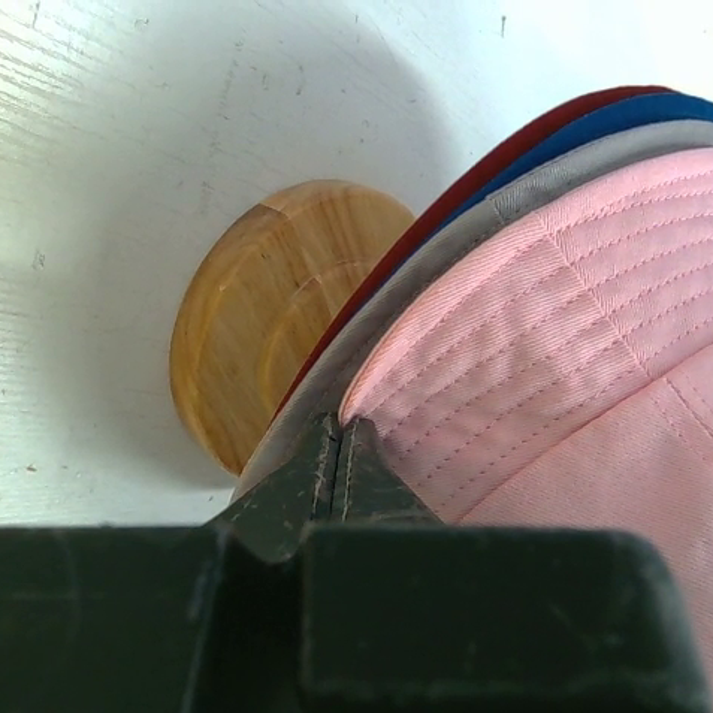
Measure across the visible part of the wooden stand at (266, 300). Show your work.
Real span ≈ 12.9 cm
Opposite edges: (184, 421), (348, 182)
Apparent span = √((348 - 184)² + (421 - 182)²) = 290 px
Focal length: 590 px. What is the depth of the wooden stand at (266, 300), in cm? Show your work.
Depth = focal length · real span / apparent span = 590 · 12.9 / 290 = 26.2 cm
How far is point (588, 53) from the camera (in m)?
0.383
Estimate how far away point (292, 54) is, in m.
0.230
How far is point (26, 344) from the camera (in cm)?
20.2
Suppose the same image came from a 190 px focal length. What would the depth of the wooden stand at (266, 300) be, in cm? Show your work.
Depth = focal length · real span / apparent span = 190 · 12.9 / 290 = 8.5 cm
